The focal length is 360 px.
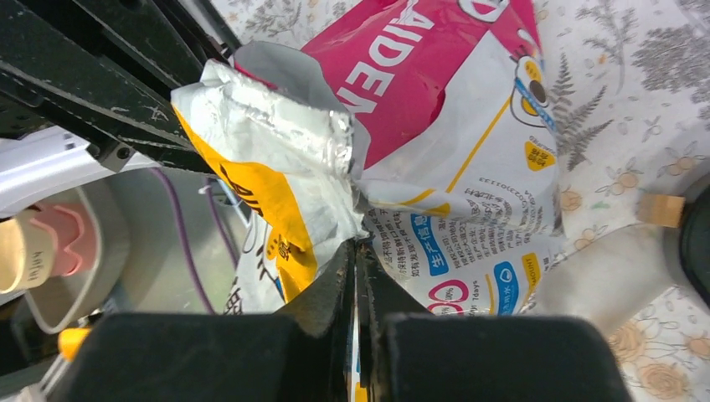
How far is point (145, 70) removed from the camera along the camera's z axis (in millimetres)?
123

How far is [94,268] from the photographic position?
1.768ft

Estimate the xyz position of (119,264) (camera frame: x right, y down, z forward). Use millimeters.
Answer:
(-387, 96, 580)

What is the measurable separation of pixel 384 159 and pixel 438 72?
0.055m

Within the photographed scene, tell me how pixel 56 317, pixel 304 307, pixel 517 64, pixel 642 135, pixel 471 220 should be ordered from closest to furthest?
pixel 304 307 → pixel 471 220 → pixel 517 64 → pixel 642 135 → pixel 56 317

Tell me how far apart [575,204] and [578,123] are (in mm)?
68

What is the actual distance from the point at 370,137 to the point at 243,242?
0.374 meters

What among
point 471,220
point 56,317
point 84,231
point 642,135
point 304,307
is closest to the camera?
point 304,307

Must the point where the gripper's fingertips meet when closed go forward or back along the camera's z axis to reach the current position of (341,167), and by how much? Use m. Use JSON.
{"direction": "back", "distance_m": 0.050}

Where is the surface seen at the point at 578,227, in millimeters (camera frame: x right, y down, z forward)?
(184, 19, 301)

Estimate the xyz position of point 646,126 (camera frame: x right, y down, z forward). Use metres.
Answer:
(0.224, -0.061, 0.278)

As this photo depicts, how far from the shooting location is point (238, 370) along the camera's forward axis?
31 millimetres

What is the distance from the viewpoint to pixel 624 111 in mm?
284

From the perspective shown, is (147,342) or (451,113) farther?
(451,113)

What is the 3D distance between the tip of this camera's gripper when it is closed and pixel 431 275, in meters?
0.033

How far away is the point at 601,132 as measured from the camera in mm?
291

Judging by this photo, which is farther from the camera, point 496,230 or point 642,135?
point 642,135

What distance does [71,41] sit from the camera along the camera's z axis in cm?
11.1

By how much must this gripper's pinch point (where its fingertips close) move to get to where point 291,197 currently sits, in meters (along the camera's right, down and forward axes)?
(-0.021, -0.021, -0.032)

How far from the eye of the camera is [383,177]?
13.6cm

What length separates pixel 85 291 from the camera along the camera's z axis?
1.832ft

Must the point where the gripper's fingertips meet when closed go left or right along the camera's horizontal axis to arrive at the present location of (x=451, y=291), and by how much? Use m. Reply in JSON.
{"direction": "right", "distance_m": 0.040}

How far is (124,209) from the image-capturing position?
1.960 ft

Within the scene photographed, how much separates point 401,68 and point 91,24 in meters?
0.115

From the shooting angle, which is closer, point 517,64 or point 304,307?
point 304,307

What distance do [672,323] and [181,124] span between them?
35.6cm

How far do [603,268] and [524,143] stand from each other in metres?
0.193
